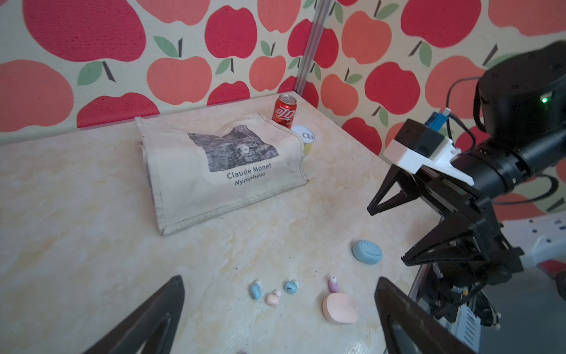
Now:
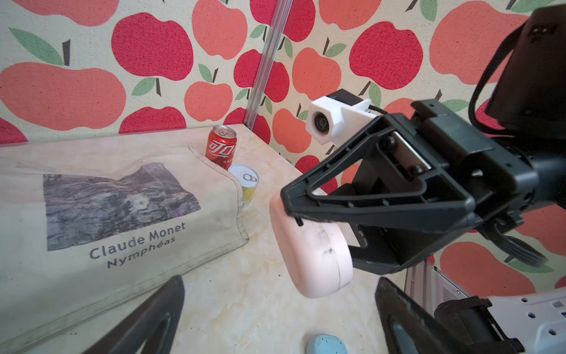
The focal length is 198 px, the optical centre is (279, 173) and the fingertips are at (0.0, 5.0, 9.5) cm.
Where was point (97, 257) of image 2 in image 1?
[230, 177]
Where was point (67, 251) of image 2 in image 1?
[217, 173]
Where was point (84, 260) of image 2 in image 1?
[225, 178]
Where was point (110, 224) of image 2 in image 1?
[232, 161]
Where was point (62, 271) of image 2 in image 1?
[217, 183]
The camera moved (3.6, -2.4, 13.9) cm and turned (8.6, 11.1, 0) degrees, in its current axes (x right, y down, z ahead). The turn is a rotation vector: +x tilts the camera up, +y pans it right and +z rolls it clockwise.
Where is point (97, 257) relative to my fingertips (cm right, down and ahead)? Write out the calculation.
Same point in image 1: (230, 177)
Lens distortion: small
With the camera's turn undone = (230, 177) rotated by (-8.6, -11.1, 0) degrees = (185, 209)
Shift in x = 185 - 97 = 88 px
Pixels from centre = 185 - 279 = -94 px
Depth = (focal length × move right - pixels from centre × move ahead) / shift = (198 × 3.6 - (-94) × 13.9) / 88 = (712.8 - (-1306.6)) / 88 = 2019.4 / 88 = 22.9 cm
Right of the camera ≈ -21.1 cm
Down from the camera ≈ 9.2 cm
From the fingertips = (right, down, depth) - fingertips = (-21.1, 9.2, 22.9) - (0.0, 5.0, 9.5) = (-21.1, 4.2, 13.4) cm
Would closing now pinch that exact spot? no
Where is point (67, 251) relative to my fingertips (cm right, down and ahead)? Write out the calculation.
Same point in image 1: (217, 173)
Lens distortion: small
With the camera's turn undone = (217, 173) rotated by (-8.6, -11.1, 0) degrees = (170, 204)
Shift in x = 170 - 67 = 103 px
Pixels from centre = 170 - 279 = -109 px
Depth = (focal length × move right - pixels from centre × move ahead) / shift = (198 × 3.6 - (-109) × 13.9) / 103 = (712.8 - (-1515.1)) / 103 = 2227.9 / 103 = 21.6 cm
Right of the camera ≈ -23.1 cm
Down from the camera ≈ 8.1 cm
From the fingertips = (right, down, depth) - fingertips = (-23.1, 8.1, 21.6) - (0.0, 5.0, 9.5) = (-23.1, 3.1, 12.1) cm
Would closing now pinch that exact spot? no
